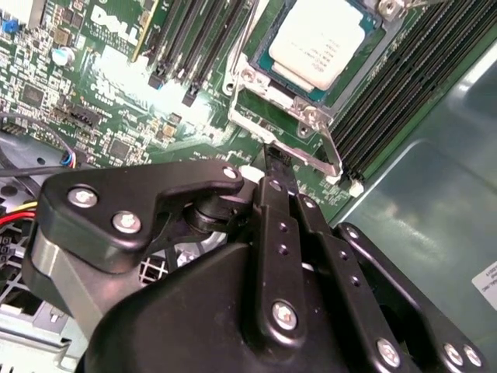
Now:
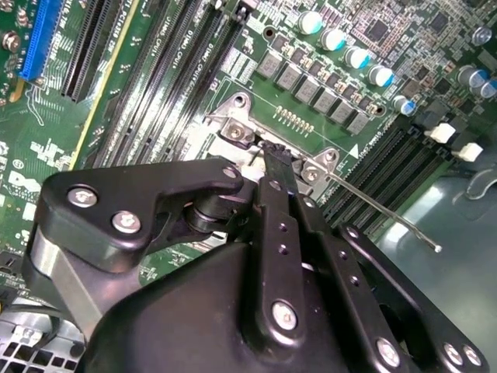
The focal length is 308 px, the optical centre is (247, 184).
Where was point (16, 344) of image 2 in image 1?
hidden
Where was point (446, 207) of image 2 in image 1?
out of view
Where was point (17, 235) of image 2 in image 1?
[92, 86]
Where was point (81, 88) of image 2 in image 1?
out of view
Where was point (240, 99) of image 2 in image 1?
out of view
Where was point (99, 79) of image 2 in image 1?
out of view
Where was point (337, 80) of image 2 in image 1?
out of view
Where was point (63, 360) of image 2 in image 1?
hidden
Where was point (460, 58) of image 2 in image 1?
out of view
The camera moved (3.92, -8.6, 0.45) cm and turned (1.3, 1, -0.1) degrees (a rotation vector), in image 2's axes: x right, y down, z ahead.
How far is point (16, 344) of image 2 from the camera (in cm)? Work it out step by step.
In image 1: hidden, so can't triangulate
Depth by eye ≈ 23.7 cm
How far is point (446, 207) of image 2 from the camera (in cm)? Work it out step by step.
In image 1: out of view, so can't triangulate
Depth by eye ≈ 16.7 cm
